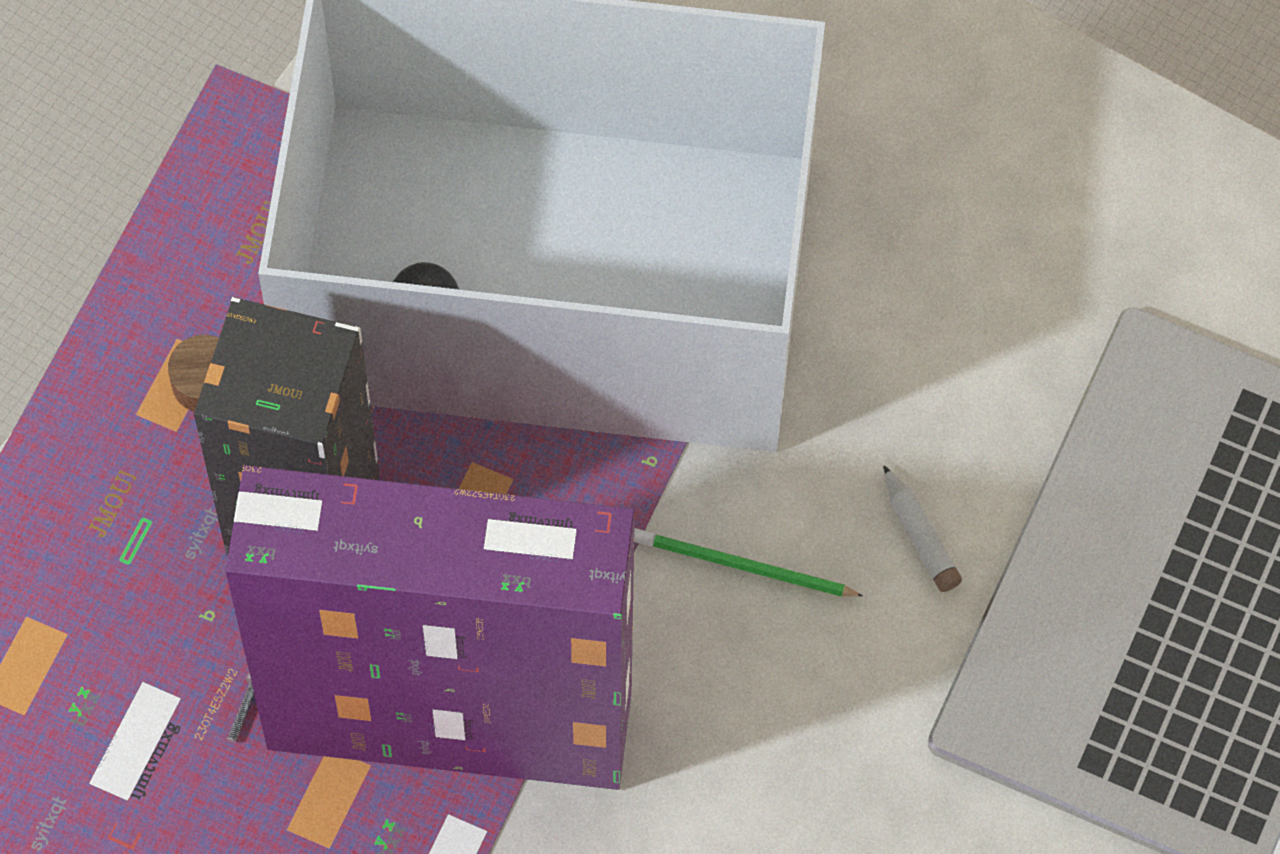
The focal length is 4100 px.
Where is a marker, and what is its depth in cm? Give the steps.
Position in the image: (922, 533)
Endpoints: (884, 466), (953, 588)
Span in the image = √((953 - 884)² + (588 - 466)²) = 140 px
Real span ≈ 8.7 cm
Distance = focal length · real span / span in the image = 4100 · 8.7 / 140 = 254.8 cm
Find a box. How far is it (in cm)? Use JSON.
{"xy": [283, 401], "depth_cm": 223.1}
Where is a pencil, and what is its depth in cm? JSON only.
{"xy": [743, 564], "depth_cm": 241.3}
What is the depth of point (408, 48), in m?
2.46
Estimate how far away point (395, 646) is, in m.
2.19
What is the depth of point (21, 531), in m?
2.43
